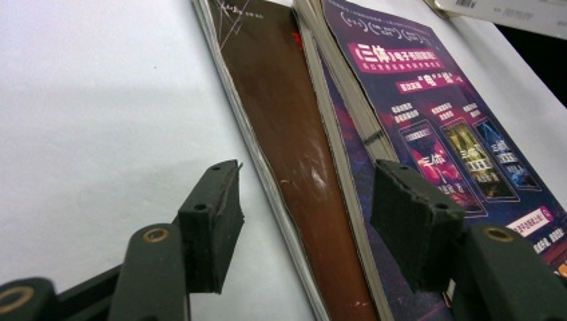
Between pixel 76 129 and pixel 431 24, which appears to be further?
pixel 431 24

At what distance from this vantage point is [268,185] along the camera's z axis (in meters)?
0.134

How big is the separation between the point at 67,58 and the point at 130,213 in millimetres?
77

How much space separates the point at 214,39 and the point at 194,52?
14 mm

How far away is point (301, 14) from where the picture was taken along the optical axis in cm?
20.7

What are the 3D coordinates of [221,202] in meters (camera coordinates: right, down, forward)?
(-0.016, 0.011, 0.075)

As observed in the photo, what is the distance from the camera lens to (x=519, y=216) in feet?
0.623

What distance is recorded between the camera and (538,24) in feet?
1.109

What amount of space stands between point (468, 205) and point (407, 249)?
11.8 centimetres

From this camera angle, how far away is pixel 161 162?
0.404 ft

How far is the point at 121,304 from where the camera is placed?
0.047 metres

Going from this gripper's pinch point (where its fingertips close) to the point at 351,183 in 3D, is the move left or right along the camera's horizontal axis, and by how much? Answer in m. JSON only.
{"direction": "right", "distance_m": 0.025}

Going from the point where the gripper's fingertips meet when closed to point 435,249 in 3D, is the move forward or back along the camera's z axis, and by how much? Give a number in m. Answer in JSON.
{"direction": "back", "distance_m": 0.040}

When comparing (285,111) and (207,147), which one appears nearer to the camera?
(207,147)

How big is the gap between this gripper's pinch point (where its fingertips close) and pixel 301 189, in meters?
0.031

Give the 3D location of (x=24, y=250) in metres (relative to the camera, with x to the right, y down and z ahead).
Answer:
(-0.080, 0.028, 0.089)

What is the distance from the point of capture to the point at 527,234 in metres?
0.183

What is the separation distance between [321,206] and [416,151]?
0.076 metres

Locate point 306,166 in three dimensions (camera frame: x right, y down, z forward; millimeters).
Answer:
(13, 3, 152)

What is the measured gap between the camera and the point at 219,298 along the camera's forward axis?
0.108 m

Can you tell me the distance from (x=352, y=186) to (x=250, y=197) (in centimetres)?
5.3

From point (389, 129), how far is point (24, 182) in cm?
17.3

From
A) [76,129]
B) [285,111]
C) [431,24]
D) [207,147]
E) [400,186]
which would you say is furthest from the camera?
[431,24]

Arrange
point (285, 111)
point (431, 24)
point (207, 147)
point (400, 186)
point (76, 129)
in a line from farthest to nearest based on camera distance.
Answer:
point (431, 24)
point (285, 111)
point (207, 147)
point (76, 129)
point (400, 186)

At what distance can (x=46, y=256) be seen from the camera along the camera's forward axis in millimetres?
91

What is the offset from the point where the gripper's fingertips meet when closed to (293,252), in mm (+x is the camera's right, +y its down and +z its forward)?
(-6, 33, 12)

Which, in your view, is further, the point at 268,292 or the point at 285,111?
the point at 285,111
